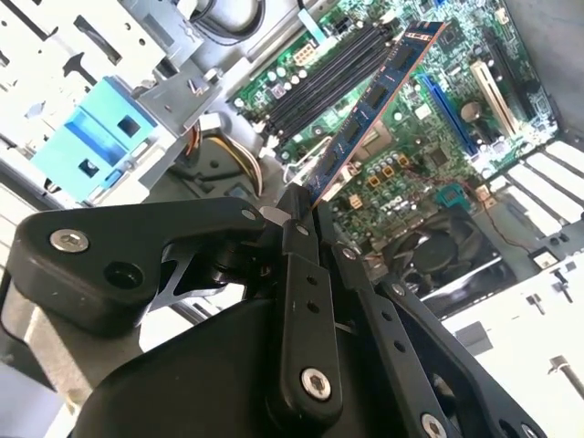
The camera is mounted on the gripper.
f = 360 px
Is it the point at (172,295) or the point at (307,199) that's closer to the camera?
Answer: point at (172,295)
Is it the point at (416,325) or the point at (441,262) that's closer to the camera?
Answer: point at (416,325)
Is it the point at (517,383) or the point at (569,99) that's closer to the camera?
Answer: point at (569,99)
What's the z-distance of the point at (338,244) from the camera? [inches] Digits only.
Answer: 4.9
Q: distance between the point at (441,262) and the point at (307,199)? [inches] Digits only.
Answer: 8.5
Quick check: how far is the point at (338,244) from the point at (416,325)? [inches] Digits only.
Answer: 1.5
